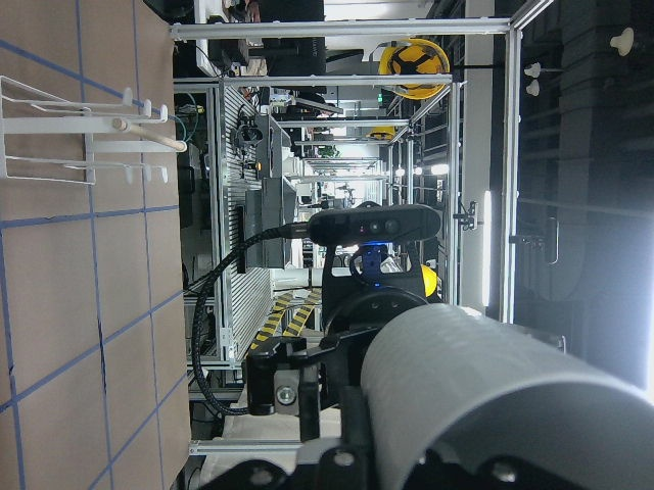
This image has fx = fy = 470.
- distant one of the spot at 139,418, the spot at 403,283: The spot at 139,418.
- d(the spot at 486,30, the spot at 161,328): 1.14 metres.
- closer one (the spot at 259,120, the spot at 486,30): The spot at 486,30.
